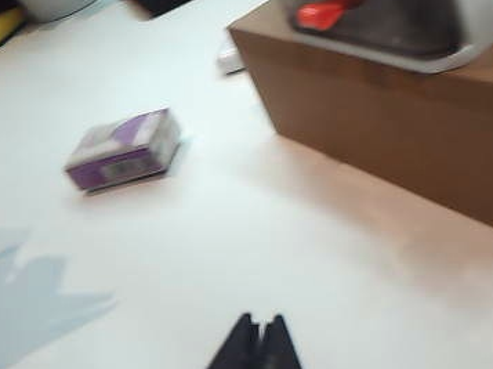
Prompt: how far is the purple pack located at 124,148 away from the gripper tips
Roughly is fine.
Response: 15 inches.

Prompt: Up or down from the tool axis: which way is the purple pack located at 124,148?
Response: Down.

